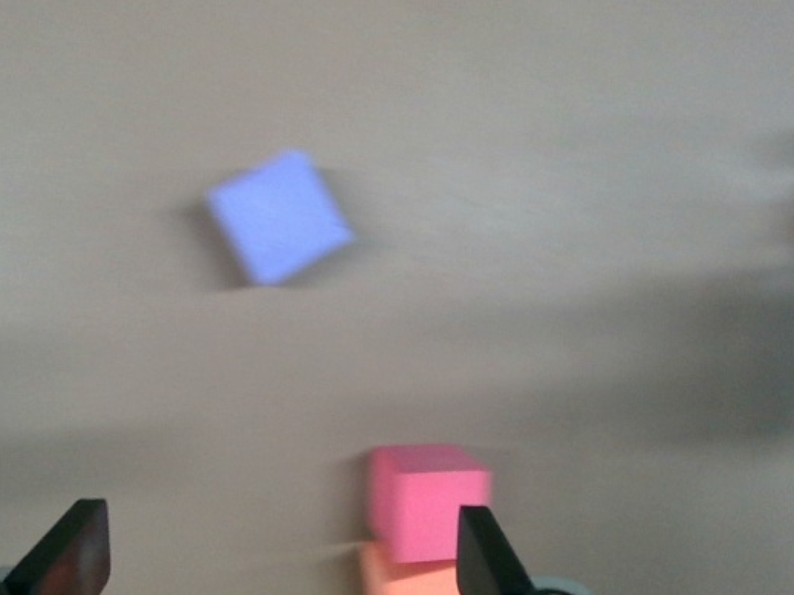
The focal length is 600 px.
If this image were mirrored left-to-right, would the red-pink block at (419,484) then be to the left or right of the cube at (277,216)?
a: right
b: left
b
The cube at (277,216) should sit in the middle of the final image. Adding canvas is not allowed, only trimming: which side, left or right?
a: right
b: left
a
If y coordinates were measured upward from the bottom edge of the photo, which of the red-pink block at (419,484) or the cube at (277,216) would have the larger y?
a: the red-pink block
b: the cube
b
